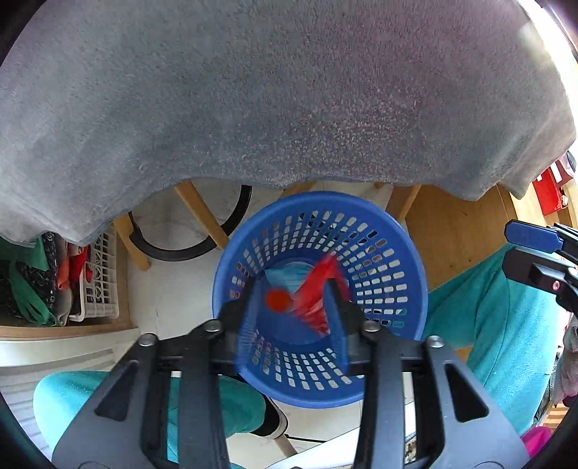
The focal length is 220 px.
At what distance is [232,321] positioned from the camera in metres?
0.083

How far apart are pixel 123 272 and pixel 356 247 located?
599 mm

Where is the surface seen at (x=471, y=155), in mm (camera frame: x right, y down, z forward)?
(139, -57, 122)

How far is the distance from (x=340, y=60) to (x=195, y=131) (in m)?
0.071

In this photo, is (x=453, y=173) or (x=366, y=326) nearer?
(x=366, y=326)

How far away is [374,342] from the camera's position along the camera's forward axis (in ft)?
0.224

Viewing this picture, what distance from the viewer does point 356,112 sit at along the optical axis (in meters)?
0.093

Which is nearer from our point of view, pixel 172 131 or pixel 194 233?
pixel 172 131

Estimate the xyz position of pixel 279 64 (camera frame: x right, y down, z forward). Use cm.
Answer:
(-0.4, -6.0, 6.4)

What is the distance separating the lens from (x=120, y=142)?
7.7 centimetres

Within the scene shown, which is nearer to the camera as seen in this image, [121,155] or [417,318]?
[121,155]

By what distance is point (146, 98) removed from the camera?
6.2 cm

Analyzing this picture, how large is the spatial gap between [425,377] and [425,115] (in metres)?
0.122

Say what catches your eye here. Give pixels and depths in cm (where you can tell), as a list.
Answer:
- red wrapper (316,292)
- grey cloth (289,90): 7.8 cm
- black ring (188,249)

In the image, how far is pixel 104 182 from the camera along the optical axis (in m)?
0.097

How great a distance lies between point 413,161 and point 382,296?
0.763ft

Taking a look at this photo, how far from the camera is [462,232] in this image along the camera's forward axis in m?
0.513

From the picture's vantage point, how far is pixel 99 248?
0.399 meters
